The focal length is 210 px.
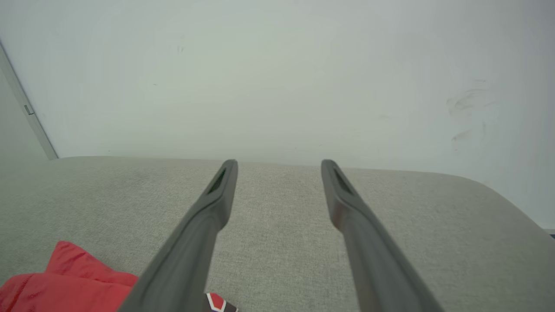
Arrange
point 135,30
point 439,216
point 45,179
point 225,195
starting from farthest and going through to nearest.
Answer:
point 135,30
point 45,179
point 439,216
point 225,195

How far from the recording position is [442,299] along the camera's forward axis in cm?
20.3

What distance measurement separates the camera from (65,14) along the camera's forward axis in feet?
1.905

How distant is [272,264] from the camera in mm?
243

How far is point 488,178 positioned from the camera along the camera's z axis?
23.28 inches

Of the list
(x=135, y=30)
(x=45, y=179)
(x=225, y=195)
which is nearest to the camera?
(x=225, y=195)

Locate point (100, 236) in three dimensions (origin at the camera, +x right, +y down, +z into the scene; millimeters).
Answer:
(-243, 115, 284)

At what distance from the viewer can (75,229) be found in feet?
0.978

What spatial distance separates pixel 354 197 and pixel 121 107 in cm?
82.5

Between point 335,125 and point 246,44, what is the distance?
1.051 feet

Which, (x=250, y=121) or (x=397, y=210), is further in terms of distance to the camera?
(x=250, y=121)

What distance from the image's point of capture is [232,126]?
0.648 m

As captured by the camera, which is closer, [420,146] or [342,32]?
[342,32]

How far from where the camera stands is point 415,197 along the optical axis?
1.163ft

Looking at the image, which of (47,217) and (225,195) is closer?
(225,195)

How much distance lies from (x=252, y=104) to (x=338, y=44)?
27.1cm

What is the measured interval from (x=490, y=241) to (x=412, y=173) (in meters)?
0.192

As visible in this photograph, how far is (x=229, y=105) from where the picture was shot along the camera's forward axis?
24.43 inches

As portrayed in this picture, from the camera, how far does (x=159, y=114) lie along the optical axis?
672 millimetres

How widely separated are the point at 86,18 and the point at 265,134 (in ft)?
2.005

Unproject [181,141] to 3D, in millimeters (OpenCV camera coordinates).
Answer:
(-315, -39, 702)

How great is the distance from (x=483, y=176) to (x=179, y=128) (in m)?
0.931

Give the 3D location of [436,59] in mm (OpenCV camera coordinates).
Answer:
(381, -223, 488)
